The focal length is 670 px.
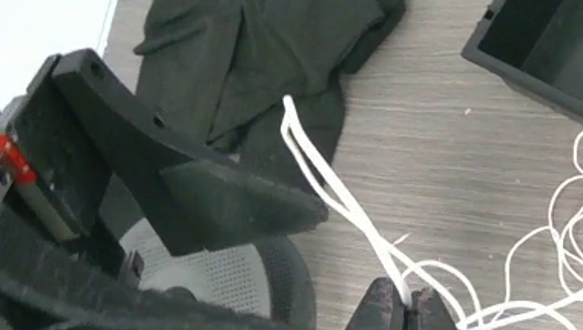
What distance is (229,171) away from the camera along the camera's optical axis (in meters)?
0.296

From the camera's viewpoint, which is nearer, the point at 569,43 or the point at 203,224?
the point at 203,224

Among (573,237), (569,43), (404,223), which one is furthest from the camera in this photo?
(404,223)

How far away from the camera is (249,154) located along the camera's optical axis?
0.648 m

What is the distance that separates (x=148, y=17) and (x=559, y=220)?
0.493 meters

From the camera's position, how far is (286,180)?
62.1 cm

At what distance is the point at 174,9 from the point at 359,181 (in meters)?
0.292

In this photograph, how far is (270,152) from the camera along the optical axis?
2.080 ft

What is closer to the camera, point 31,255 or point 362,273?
point 31,255

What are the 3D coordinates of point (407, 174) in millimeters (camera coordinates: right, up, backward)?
(100, -8, -563)

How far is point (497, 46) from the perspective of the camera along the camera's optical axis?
48.4 centimetres

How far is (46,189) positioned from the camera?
0.818ft

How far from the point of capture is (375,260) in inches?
22.02

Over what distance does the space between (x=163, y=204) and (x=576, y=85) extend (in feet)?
1.125

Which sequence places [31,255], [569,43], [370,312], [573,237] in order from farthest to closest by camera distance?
[569,43] > [573,237] > [31,255] > [370,312]

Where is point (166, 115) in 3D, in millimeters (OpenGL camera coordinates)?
(-124, 49, -727)

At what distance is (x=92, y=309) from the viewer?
0.210 metres

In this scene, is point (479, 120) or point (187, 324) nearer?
point (187, 324)

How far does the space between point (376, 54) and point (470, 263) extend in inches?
8.48

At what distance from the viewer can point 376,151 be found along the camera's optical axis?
0.587 meters

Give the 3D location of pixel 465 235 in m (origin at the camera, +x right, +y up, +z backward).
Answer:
(0.140, -0.056, -0.517)

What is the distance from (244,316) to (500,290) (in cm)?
30.9

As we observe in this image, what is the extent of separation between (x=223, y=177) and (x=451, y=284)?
282mm
